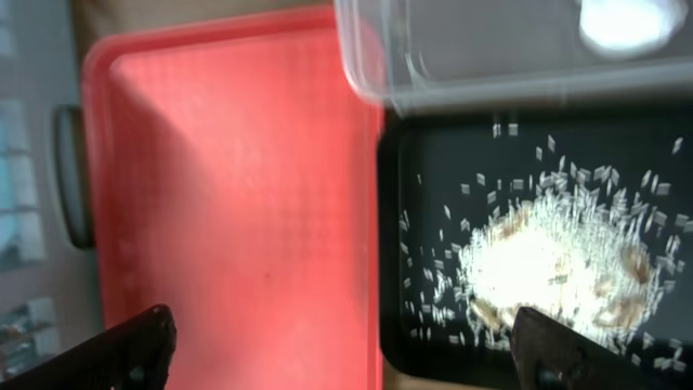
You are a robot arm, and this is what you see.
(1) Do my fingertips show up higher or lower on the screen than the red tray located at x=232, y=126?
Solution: Lower
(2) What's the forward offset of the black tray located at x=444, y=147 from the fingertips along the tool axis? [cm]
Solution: 18.1 centimetres
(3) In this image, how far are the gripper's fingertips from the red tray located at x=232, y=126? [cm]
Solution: 25.7 centimetres
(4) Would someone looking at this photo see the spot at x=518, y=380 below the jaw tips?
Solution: Yes
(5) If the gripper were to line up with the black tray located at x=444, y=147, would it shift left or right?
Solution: Right
